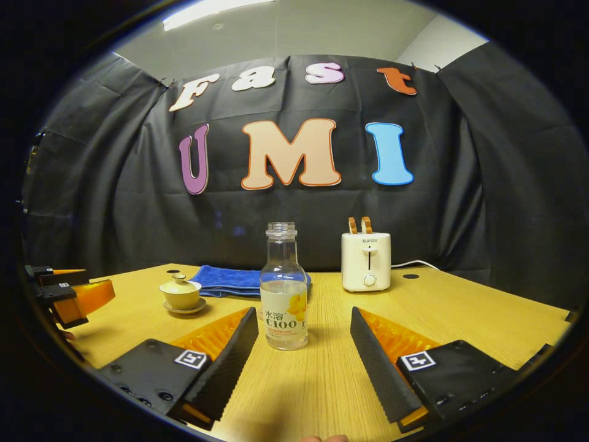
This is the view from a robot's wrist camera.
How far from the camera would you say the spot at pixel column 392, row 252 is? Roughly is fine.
0.61 meters.
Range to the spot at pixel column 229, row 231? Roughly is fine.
0.69 meters.
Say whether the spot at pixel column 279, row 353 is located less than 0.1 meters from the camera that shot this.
No.
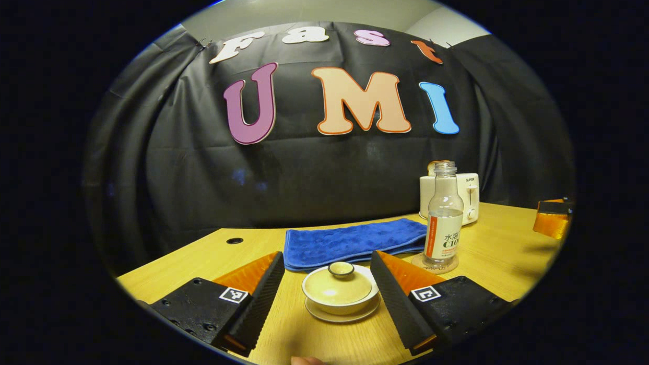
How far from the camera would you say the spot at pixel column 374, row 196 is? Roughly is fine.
0.57 meters.
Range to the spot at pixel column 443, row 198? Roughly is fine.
0.21 meters.
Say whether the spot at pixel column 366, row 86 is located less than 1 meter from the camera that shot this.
Yes.
